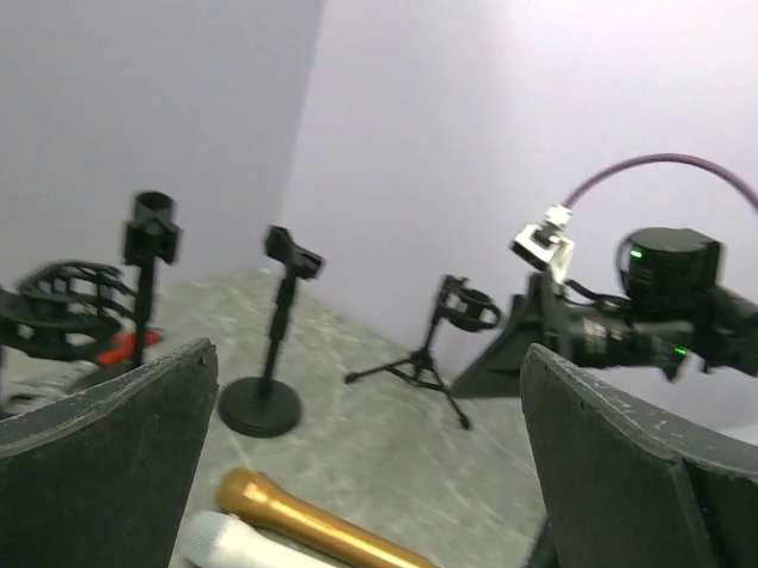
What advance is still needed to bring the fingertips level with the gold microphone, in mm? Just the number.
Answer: 75
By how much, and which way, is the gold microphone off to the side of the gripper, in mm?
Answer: left by 126
